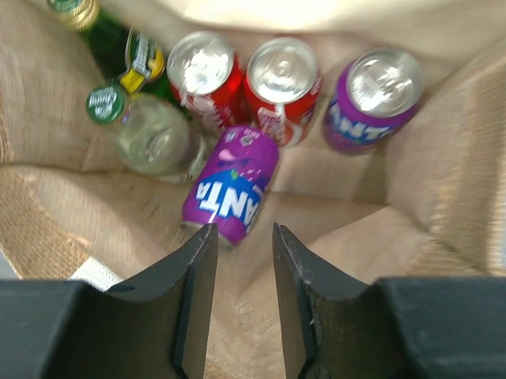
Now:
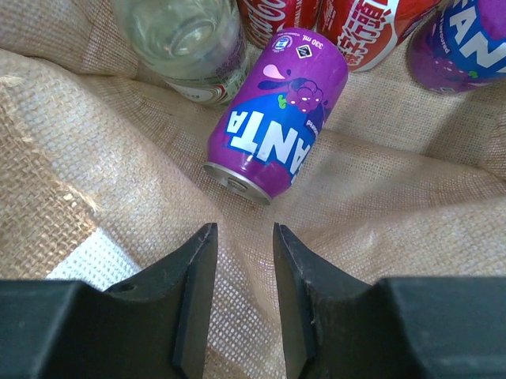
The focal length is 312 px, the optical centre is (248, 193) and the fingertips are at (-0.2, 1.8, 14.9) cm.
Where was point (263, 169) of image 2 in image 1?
[224, 223]
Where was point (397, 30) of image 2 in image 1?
[295, 122]
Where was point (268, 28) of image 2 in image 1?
[215, 128]
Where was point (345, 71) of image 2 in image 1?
[276, 149]
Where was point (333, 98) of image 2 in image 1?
[270, 169]
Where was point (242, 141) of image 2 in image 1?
[208, 203]
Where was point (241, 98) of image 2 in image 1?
[206, 174]
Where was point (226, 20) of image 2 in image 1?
[182, 130]
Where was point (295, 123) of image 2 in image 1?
[245, 188]
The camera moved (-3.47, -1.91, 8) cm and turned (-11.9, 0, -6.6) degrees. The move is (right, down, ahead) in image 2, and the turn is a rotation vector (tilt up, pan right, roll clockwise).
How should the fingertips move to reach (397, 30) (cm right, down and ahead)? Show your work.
In image 1: (295, 122)
Lens distortion: small
With the camera's turn undone = (295, 122) rotated by (11.9, 0, 6.6) degrees = (311, 56)
Disparity in x = 311 - 397 = -86 px
Pixels from centre = 311 - 248 = 63 px
Depth = (focal length * move right - pixels from centre * move ahead) / disparity = (312 * (-3.47) - 63 * 8) / (-86) = (-1082.64 - 504) / (-86) = -1586.64 / (-86) = 18.4 cm
Right of the camera: about 8.9 cm
Down from the camera: about -9.8 cm
Offset = (right, down, depth) - fingertips = (8.9, -9.8, 18.4) - (-0.2, 1.8, 14.9) = (9.1, -11.6, 3.5) cm
If I closed now, would that point be between the fingertips? no
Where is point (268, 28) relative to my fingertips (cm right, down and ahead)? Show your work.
In image 1: (215, 128)
Lens distortion: small
With the camera's turn undone = (215, 128) rotated by (11.9, 0, 6.6) degrees = (225, 53)
Disparity in x = 225 - 268 = -43 px
Pixels from centre = 225 - 248 = -23 px
Depth = (focal length * move right - pixels from centre * move ahead) / disparity = (312 * (-3.47) - (-23) * 8) / (-43) = (-1082.64 - (-184)) / (-43) = -898.64 / (-43) = 20.9 cm
Right of the camera = (x - centre x) * depth / focal length = (268 - 248) * 20.9 / 312 = 1.3 cm
Down from the camera = (y - centre y) * depth / focal length = (28 - 193) * 20.9 / 312 = -11.1 cm
Offset = (right, down, depth) - fingertips = (1.3, -11.1, 20.9) - (-0.2, 1.8, 14.9) = (1.5, -12.9, 6.0) cm
If I closed now, would that point be between the fingertips? no
